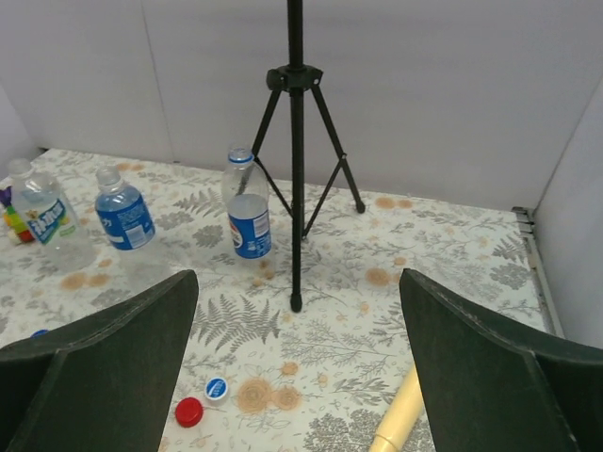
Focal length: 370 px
will need to grip the white-and-blue cap @ [218, 388], how wide is it
Report lengths in inches.

1 in

Exceeds 0.5 in in width: the red cap @ [189, 411]?

yes

For this image, determine the depth of the white-and-blue cap @ [218, 388]. Report lengths in inches.

18 in

Taking depth into account, what's the distance between the tan stick @ [400, 414] and the white-and-blue cap @ [218, 388]? Report lengths in inches.

9 in

Of the tan stick @ [400, 414] and the tripod @ [297, 141], which is a longer way from the camera?

the tripod

